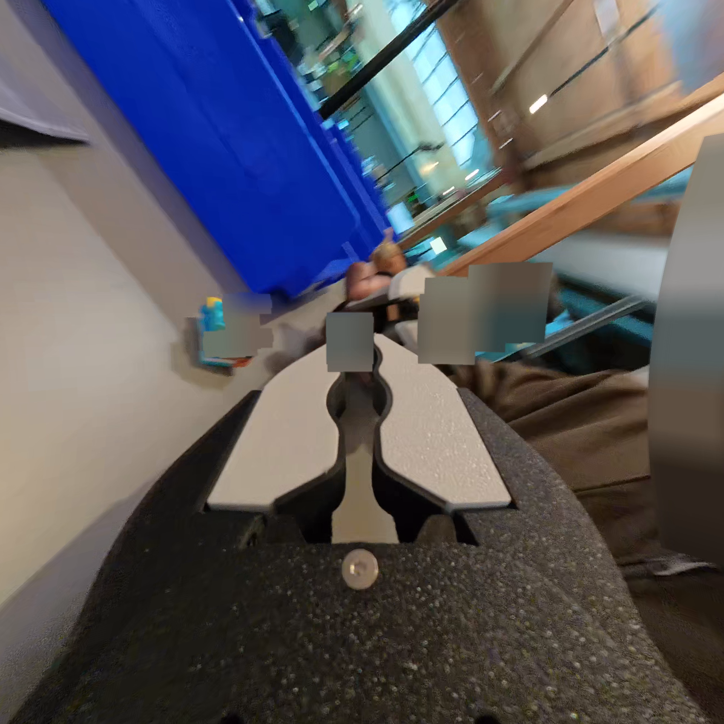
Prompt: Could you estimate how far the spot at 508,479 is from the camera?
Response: 2.7 inches

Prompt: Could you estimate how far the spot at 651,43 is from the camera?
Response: 100.7 inches

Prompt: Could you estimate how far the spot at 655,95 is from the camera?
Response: 99.5 inches

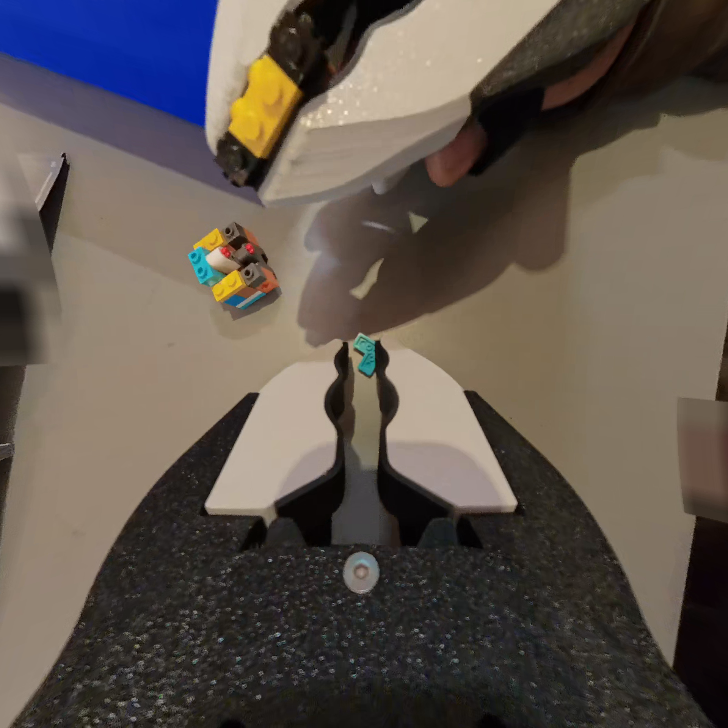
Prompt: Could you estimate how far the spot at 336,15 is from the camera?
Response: 2.9 inches

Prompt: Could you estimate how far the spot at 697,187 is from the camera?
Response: 6.6 inches

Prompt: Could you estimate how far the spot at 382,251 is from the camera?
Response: 6.6 inches

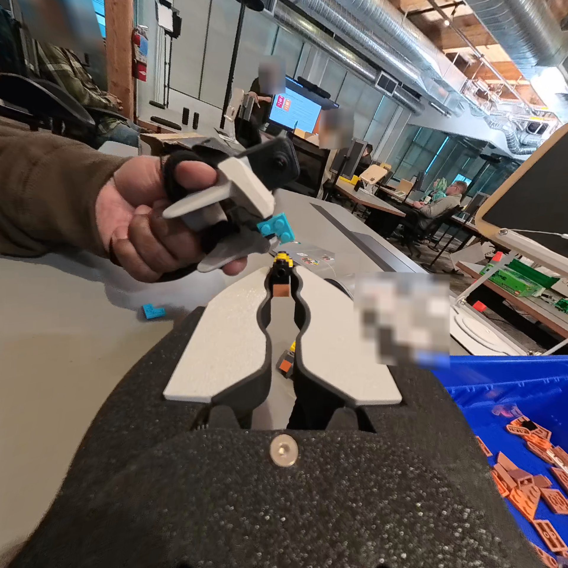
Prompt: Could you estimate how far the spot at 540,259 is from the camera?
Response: 15.3 inches

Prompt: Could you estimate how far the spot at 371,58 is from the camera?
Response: 181.6 inches

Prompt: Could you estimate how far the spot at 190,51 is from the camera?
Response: 179.9 inches

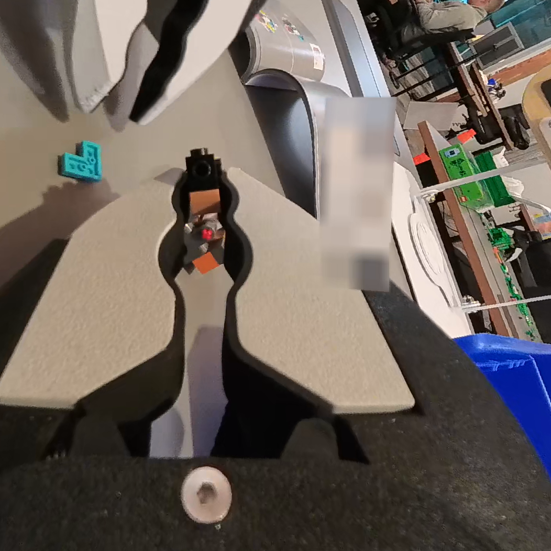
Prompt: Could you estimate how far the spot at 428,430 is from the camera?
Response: 2.8 inches

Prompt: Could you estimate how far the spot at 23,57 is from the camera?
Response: 5.5 inches

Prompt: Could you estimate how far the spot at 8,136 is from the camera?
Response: 5.1 inches

